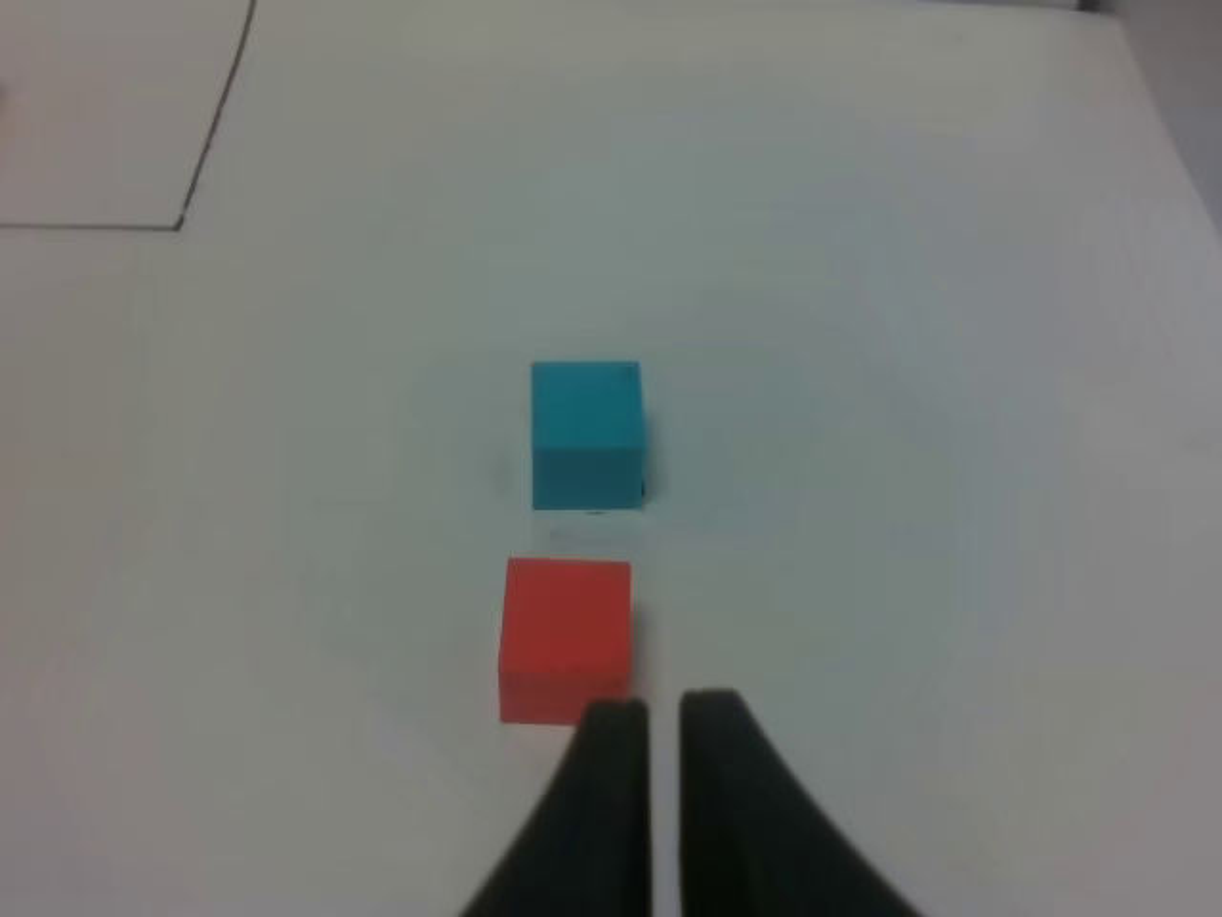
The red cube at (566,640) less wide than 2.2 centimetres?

No

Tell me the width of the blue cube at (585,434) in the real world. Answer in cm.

4.1 centimetres

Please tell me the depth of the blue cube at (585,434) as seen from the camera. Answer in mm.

412 millimetres

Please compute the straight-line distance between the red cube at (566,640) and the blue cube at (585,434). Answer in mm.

83 millimetres

